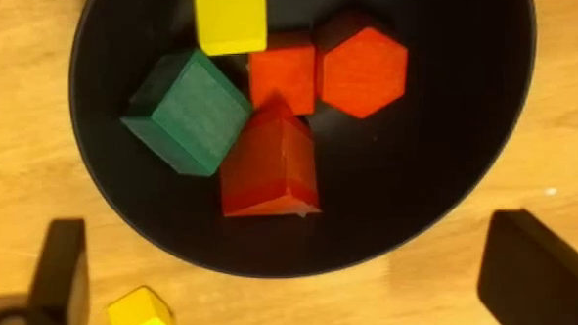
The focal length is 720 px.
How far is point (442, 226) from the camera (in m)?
0.362
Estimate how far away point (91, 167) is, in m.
0.274
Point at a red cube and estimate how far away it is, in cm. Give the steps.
Position in the image: (283, 77)
Edges: (249, 73), (315, 73)
Size in the image = 315 - 249 = 66 px
True size ~ 2.8 cm
Depth = focal length * true size / size in the image = 720 * 2.8 / 66 = 30.5 cm
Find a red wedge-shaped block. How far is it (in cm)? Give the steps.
Position in the image: (270, 168)
Edges: (261, 108), (270, 215)
Size in the image = sqrt((270 - 261)**2 + (215 - 108)**2) = 107 px
True size ~ 4.7 cm
Depth = focal length * true size / size in the image = 720 * 4.7 / 107 = 31.6 cm
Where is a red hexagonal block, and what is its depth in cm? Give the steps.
Position in the image: (362, 73)
Edges: (361, 12), (361, 117)
Size in the image = 117 - 12 = 105 px
True size ~ 4.3 cm
Depth = focal length * true size / size in the image = 720 * 4.3 / 105 = 29.5 cm
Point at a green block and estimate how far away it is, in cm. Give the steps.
Position in the image: (199, 112)
Edges: (146, 76), (231, 147)
Size in the image = sqrt((231 - 146)**2 + (147 - 76)**2) = 111 px
True size ~ 4.6 cm
Depth = focal length * true size / size in the image = 720 * 4.6 / 111 = 29.8 cm
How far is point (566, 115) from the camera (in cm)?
32.8
